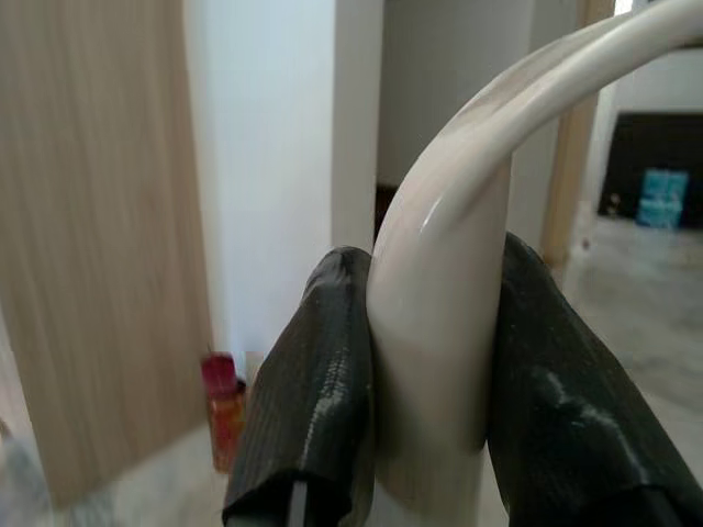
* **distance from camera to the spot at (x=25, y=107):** 78 cm.
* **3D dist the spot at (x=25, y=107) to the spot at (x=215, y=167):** 34 cm.
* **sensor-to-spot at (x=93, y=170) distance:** 86 cm.
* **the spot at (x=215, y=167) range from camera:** 95 cm.
